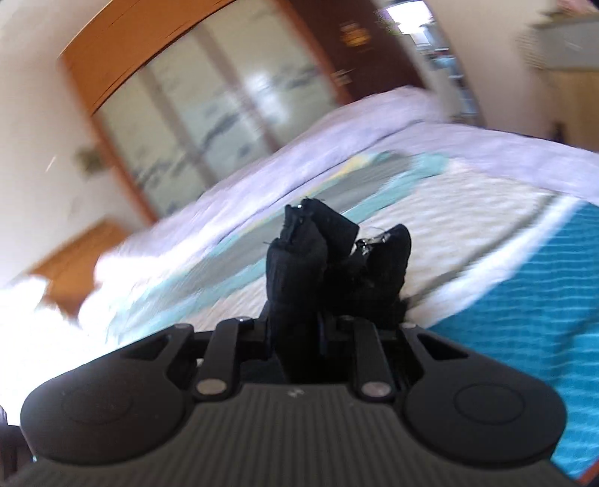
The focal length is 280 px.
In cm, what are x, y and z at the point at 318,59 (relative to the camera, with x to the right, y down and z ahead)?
(18.6, -146.4, 188.1)

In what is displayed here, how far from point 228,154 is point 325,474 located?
2444 mm

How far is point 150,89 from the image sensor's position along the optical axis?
1.970 meters

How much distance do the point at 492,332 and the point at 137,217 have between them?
8.039 ft

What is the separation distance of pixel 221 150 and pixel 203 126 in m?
0.268

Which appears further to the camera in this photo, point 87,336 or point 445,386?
point 87,336

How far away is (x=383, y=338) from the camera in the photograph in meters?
0.083

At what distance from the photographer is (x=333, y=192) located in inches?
30.40

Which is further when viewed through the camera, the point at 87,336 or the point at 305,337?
the point at 87,336

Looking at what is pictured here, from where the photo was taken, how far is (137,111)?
6.745ft

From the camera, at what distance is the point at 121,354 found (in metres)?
0.066

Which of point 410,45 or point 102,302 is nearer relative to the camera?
point 102,302

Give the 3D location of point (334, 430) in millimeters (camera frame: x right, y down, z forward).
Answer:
(7, 35, 43)

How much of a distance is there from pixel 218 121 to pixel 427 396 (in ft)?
8.007

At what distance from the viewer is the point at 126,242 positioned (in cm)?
135.7

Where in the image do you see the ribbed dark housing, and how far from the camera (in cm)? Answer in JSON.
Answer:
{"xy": [296, 392], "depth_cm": 5.5}

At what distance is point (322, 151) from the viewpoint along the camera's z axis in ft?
3.481

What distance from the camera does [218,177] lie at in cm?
235.8
